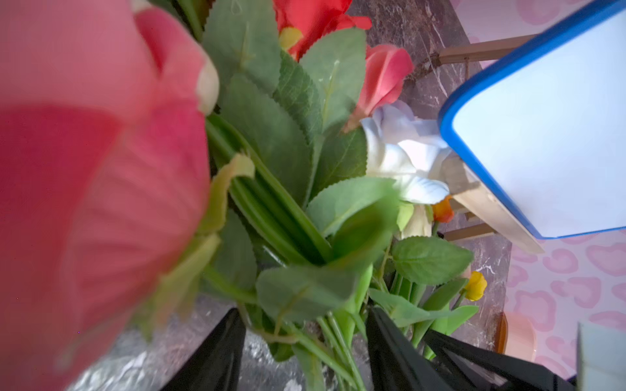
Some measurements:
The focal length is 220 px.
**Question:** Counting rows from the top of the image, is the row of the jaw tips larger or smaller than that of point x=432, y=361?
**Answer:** smaller

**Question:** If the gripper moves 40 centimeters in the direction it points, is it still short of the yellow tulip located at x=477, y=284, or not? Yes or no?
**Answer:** no

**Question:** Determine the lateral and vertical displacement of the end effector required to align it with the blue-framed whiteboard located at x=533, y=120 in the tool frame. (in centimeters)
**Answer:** 9.7 right, 7.3 up

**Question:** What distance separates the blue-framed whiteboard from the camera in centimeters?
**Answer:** 9.3

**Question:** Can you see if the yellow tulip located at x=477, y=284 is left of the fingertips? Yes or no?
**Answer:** no

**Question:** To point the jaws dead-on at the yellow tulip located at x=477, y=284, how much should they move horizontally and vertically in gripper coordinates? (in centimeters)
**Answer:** 25.1 right, 16.6 down

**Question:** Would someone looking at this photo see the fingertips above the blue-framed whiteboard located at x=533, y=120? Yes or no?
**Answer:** no

